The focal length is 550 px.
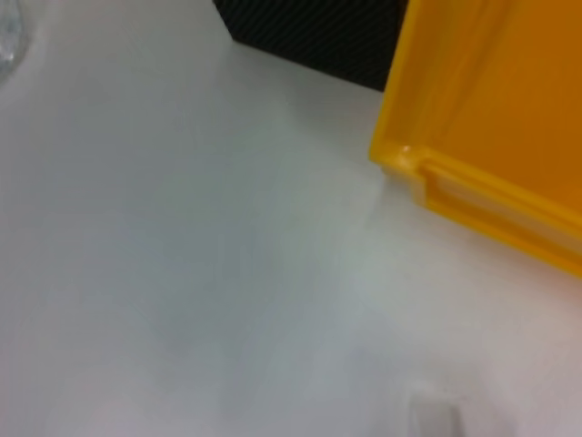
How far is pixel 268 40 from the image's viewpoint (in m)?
0.210

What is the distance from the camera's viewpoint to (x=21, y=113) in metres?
0.234

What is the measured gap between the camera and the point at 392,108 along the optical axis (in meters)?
0.137

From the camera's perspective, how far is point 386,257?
0.202 m

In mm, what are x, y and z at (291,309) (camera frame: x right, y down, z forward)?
(-2, 33, 203)

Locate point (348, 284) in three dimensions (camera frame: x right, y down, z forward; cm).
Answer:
(1.9, 2.4, 20.2)

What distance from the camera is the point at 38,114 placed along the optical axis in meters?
0.232

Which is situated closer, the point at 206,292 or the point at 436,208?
the point at 436,208

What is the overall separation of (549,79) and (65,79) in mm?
192

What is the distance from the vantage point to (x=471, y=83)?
206 mm

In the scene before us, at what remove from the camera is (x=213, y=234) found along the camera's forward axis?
0.212 metres

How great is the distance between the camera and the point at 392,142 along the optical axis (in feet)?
0.483

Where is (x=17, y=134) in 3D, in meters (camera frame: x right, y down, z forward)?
(-0.116, -0.036, 0.232)

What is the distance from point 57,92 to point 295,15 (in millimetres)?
112

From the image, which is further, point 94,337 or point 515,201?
point 94,337

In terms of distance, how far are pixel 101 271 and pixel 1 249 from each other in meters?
0.044

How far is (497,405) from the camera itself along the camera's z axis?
0.187 metres

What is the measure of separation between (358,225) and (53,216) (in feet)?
0.401

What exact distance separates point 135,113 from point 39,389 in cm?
11.3

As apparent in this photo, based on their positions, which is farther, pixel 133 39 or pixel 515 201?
pixel 133 39
